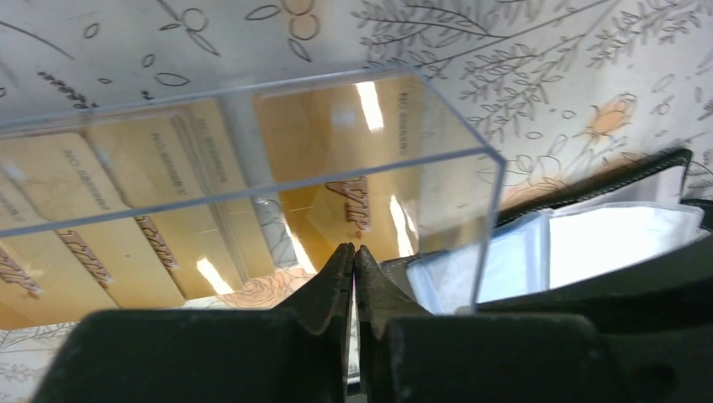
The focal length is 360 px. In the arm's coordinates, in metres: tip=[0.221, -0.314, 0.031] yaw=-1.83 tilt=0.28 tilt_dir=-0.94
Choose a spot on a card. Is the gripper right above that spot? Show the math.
Card: at (50, 163)
Spot straight below the gripper: (348, 232)
Error right in the picture ≈ -0.096 m
Error up in the picture ≈ 0.047 m
Picture right, in the arm's axes = (cos(yaw), sin(yaw)) = (cos(-1.83), sin(-1.83)) = (-0.256, -0.967)
Picture up, in the arm's axes = (-sin(yaw), cos(yaw)) = (0.967, -0.256)
Move = error right * picture right + error up * picture up = -0.096 * (-0.256, -0.967) + 0.047 * (0.967, -0.256) = (0.070, 0.081) m
Target = tip + move = (0.221, -0.314) + (0.070, 0.081) = (0.291, -0.233) m
Length of the move = sqrt(0.070^2 + 0.081^2) = 0.107 m
Lined up (within 0.02 m)? 0.107 >= 0.02, so no
